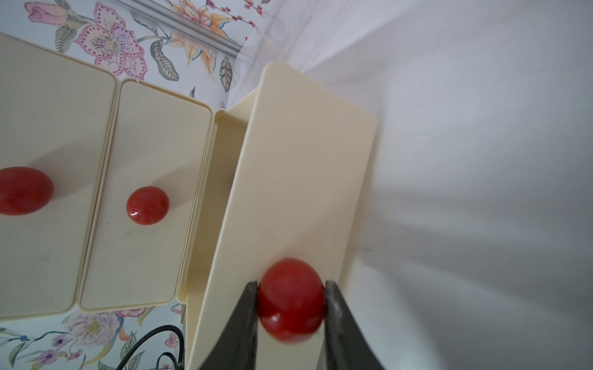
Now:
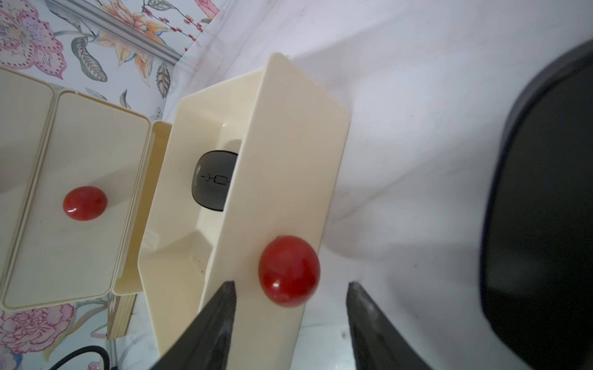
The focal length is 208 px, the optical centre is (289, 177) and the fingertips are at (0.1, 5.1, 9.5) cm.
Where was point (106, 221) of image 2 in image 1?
[169, 225]
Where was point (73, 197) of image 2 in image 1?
[135, 199]
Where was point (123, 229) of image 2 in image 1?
[186, 234]
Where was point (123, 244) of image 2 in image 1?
[186, 250]
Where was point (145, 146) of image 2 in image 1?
[207, 139]
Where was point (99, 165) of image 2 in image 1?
[162, 161]
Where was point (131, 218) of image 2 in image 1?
[194, 221]
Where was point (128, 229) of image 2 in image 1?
[191, 233]
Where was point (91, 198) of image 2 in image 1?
[152, 200]
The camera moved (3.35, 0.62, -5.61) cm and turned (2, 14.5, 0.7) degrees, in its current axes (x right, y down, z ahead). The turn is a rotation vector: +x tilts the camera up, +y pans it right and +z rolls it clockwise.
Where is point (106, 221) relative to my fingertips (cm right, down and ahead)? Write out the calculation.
In image 1: (169, 225)
Lens distortion: small
With the camera's turn undone = (169, 225) rotated by (-2, -14.5, -0.7) degrees = (84, 246)
Parallax in y = 246 - 221 = 25 px
Pixels from centre = 246 - 177 = 69 px
Depth = (focal length · move down - pixels from centre · move ahead) / parallax = (208 · 0.62 - 69 · (-5.61)) / 25 = (128.96 - (-387.09)) / 25 = 516.05 / 25 = 20.6 cm
Right of the camera ≈ -18.3 cm
Down from the camera ≈ 4.1 cm
From the fingertips = (right, down, depth) - fingertips = (-18.3, 4.1, 20.6) - (0.1, 5.1, 9.5) = (-18.4, -1.0, 11.1) cm
Between the fingers? no
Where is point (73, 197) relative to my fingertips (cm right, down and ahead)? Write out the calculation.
In image 1: (135, 199)
Lens distortion: small
With the camera's turn undone = (135, 199) rotated by (-2, -14.5, -0.7) degrees = (31, 216)
Parallax in x = 31 - 73 = -42 px
Pixels from centre = 31 - 289 = -258 px
Depth = (focal length · move right - pixels from centre · move ahead) / parallax = (208 · 3.35 - (-258) · (-5.61)) / (-42) = (696.8 - 1447.38) / (-42) = -750.58 / (-42) = 17.9 cm
Right of the camera ≈ -18.7 cm
Down from the camera ≈ 1.6 cm
From the fingertips = (right, down, depth) - fingertips = (-18.7, 1.6, 17.9) - (0.1, 5.1, 9.5) = (-18.8, -3.5, 8.4) cm
Between the fingers? no
